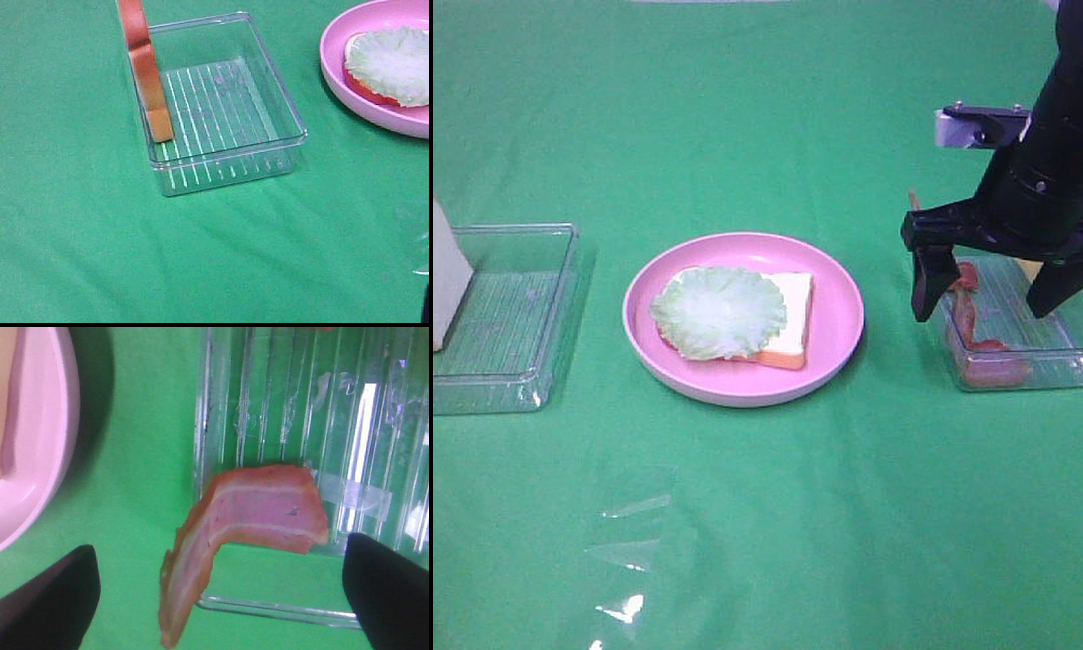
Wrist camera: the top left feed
To reach the standing bread at pixel (x=136, y=53), the hand has to go left.
Counting only the direction the gripper points, the standing bread at pixel (x=136, y=53) is ahead of the jaw tips by 0.334 metres.
Measured in the wrist cam image, the standing bread at pixel (x=136, y=53)'s vertical distance from the end effector's aim line is 0.015 metres up.
